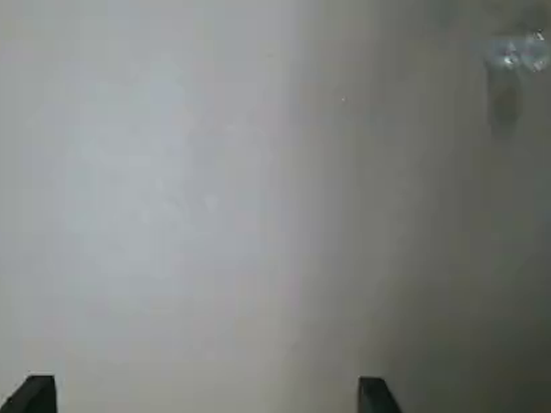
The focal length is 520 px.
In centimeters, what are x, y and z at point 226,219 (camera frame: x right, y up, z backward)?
(-5.2, -1.3, -54.1)

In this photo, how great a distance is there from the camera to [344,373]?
597mm

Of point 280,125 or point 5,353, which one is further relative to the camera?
point 5,353

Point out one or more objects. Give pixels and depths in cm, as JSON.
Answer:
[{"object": "vial", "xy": [518, 53], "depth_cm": 50.4}]

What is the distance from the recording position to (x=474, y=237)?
555mm

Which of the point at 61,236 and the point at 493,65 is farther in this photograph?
the point at 61,236

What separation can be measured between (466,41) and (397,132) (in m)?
0.103

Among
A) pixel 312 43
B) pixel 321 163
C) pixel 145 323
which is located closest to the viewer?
pixel 312 43

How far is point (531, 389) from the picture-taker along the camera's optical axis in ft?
1.995

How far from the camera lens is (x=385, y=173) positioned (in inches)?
20.99

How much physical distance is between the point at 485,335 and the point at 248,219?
0.296 m

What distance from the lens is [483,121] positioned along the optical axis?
52.1 cm

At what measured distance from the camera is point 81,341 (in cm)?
57.6

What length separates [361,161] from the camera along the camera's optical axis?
0.529 metres

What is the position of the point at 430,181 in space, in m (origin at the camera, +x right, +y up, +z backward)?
(0.156, 0.025, -0.537)

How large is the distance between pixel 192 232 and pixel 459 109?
29.4 centimetres

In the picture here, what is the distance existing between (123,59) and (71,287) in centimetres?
25.4

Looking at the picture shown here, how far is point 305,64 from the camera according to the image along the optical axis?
0.500 meters
